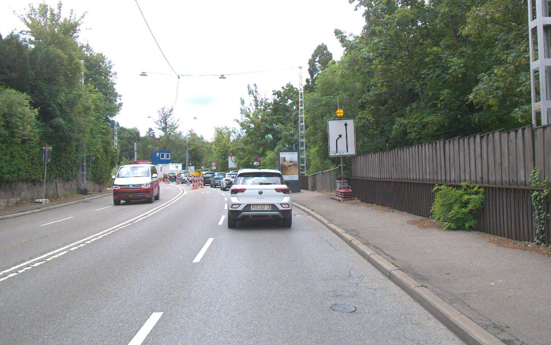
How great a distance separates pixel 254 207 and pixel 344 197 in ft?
32.0

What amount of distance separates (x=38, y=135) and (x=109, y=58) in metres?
20.2

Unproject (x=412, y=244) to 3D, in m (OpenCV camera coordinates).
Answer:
(2.48, 1.24, 9.02)

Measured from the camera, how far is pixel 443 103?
697 inches

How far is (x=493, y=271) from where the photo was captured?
6450 mm

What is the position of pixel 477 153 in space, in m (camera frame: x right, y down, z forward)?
(4.36, -0.39, 10.71)

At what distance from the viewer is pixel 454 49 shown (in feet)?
52.5

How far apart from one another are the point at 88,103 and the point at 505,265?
3261 centimetres

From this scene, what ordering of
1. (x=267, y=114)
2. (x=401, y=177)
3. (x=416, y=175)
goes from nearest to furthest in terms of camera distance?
(x=416, y=175) → (x=401, y=177) → (x=267, y=114)

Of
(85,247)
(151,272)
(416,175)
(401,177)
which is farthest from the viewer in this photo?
(401,177)

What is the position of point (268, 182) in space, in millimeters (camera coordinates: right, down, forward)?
(-192, 258, 12985)

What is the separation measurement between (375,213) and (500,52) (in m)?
5.57

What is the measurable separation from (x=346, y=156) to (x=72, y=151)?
18.9 meters

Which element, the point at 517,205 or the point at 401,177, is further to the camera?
the point at 401,177

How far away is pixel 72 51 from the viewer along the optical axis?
3077 cm

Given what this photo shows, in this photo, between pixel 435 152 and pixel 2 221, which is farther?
pixel 2 221

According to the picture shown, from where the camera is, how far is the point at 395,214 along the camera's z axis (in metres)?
14.7

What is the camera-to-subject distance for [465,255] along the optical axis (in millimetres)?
7656

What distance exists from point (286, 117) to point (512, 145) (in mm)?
55751

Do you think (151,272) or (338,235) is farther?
(338,235)

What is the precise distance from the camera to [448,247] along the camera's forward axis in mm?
8489

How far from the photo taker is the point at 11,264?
8662mm

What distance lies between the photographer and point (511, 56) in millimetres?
10172
